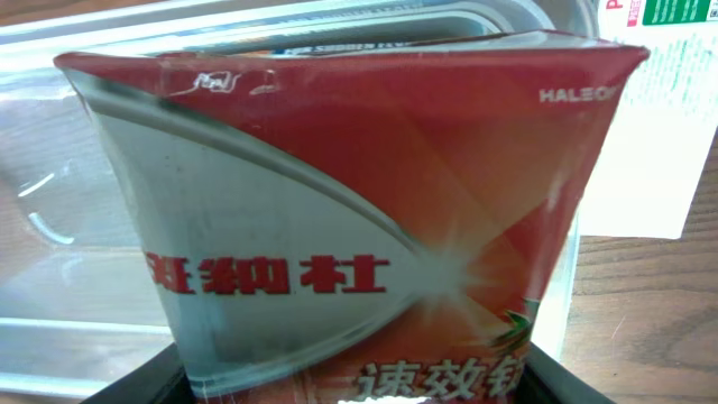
Q: What distance is the surface at column 177, row 39 from the camera at?
A: 17.7 centimetres
Q: Checking: how far is the surface at column 56, row 91 from my camera right now?
A: 20.5 centimetres
Q: From the camera's point of view, how much farther is the surface at column 635, row 132 than the surface at column 560, row 130?
A: 8.9 centimetres
Q: How far into the scene is the surface at column 43, row 372, counting from the camera?
A: 30.8 centimetres
Q: Tell me the distance from the viewpoint to the surface at column 79, row 155.
A: 22.0 centimetres
Q: how far away is the surface at column 560, row 130 from the surface at column 56, row 91
A: 25.7 centimetres
Q: Depth to the surface at column 677, row 276, please.
A: 18.6 centimetres
